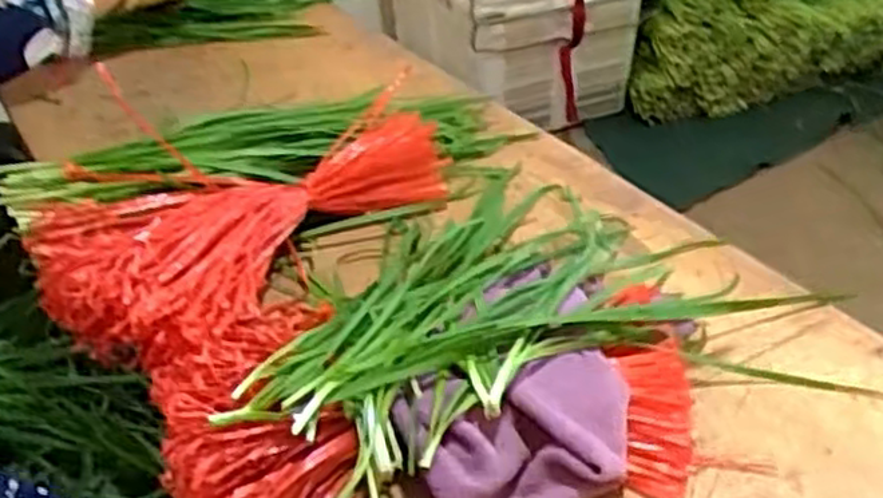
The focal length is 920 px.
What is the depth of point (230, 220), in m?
0.703
